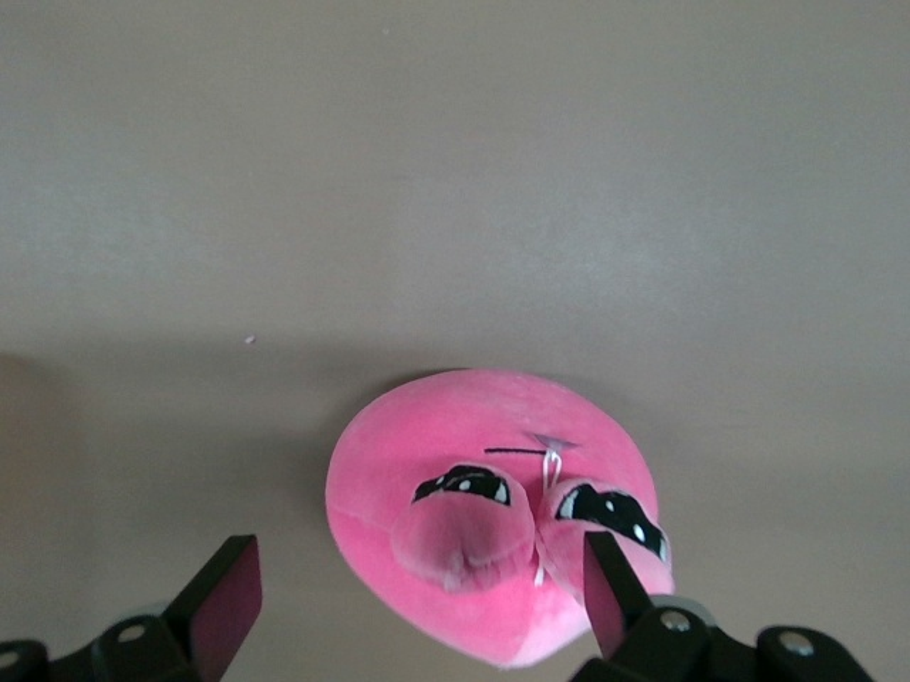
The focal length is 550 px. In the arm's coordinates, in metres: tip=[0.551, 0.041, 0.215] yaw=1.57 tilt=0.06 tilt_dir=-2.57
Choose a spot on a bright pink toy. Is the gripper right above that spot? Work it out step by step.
Bright pink toy: at (472, 479)
Spot straight below the gripper: (432, 492)
Offset right in the image ≈ 0.015 m
Offset up in the image ≈ 0.003 m
Image right, in the arm's axes = (cos(yaw), sin(yaw)) = (cos(1.57), sin(1.57)) = (0.001, 1.000)
Image up, in the arm's axes = (-sin(yaw), cos(yaw)) = (-1.000, 0.001)
Move = offset right * image right + offset up * image up = 0.015 * (0.001, 1.000) + 0.003 * (-1.000, 0.001) = (-0.003, 0.015) m
Goal = tip + move = (0.551, 0.041) + (-0.003, 0.015) = (0.548, 0.056) m
Distance to move = sqrt((-0.003)^2 + 0.015^2) = 0.015 m
Lined up (within 0.02 m)? 0.015 < 0.02, so yes
